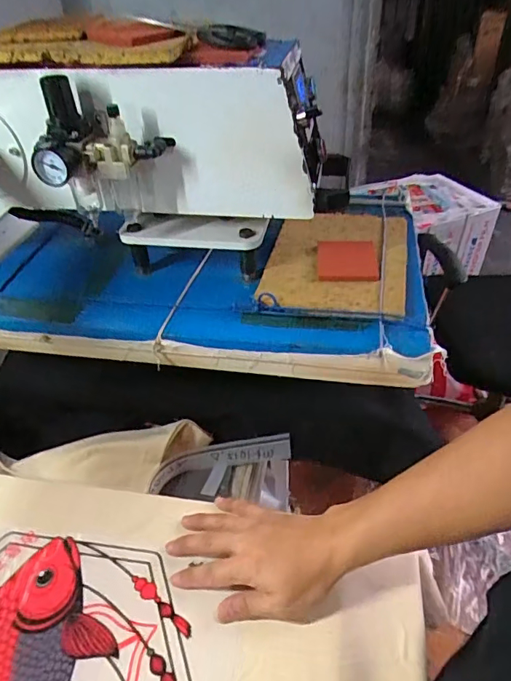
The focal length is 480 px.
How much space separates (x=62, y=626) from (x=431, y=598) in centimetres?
37.2

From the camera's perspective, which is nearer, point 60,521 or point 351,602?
point 351,602

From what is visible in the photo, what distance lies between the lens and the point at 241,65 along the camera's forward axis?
1.585 feet

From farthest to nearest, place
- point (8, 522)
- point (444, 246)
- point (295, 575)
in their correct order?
point (444, 246) → point (8, 522) → point (295, 575)

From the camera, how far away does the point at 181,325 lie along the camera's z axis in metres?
0.575

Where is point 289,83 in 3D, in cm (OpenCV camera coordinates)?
(3.5, -26.5, 49.0)

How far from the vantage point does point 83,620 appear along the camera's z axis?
44.0 centimetres

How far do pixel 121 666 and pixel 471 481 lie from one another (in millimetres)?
336

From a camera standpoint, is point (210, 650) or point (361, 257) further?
point (361, 257)

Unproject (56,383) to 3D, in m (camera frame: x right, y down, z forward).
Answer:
(-0.293, 0.063, 0.699)

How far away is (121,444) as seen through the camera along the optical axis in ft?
2.090

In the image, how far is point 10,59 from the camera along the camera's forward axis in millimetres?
486

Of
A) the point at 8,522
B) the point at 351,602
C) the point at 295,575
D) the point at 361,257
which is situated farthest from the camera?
the point at 361,257

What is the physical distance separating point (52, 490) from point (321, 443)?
1.172 ft

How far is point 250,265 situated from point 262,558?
0.364 meters

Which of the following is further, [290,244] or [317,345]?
[290,244]

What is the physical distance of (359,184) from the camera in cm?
176.9

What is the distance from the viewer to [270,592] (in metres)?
0.416

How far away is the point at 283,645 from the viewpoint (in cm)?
41.7

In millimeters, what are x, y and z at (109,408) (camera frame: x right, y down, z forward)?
(-219, 102, 714)

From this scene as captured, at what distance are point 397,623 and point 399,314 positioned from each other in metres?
0.318

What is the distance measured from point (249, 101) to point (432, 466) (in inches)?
15.35

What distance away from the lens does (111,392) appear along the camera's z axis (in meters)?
0.697
